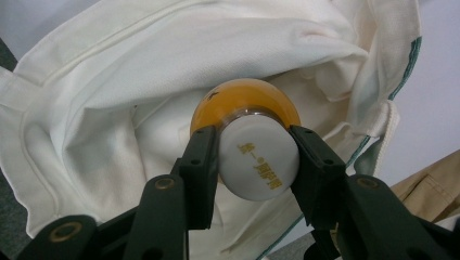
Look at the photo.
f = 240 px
the white cap how wide
Give it in centimeters. Format: JSON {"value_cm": 3.0}
